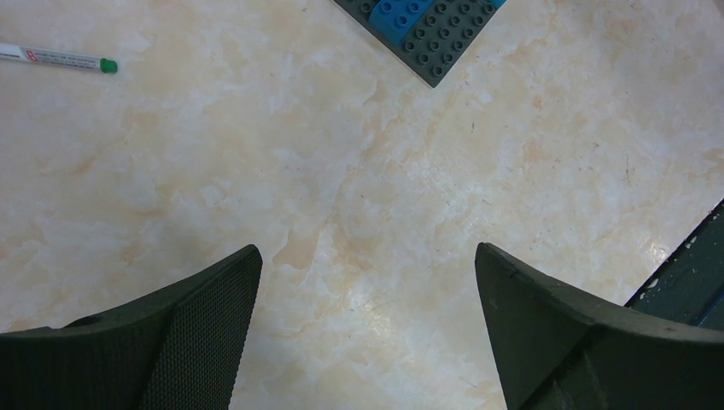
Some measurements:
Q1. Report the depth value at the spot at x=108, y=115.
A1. 27.5 cm.

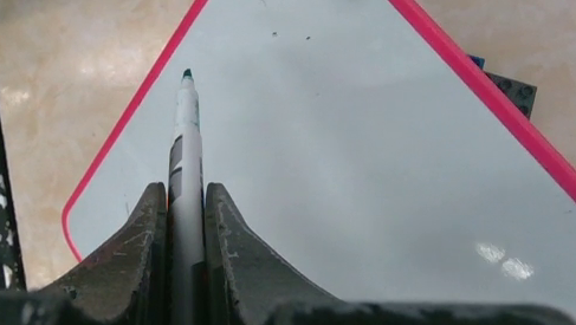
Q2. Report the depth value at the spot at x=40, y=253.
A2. 39.1 cm.

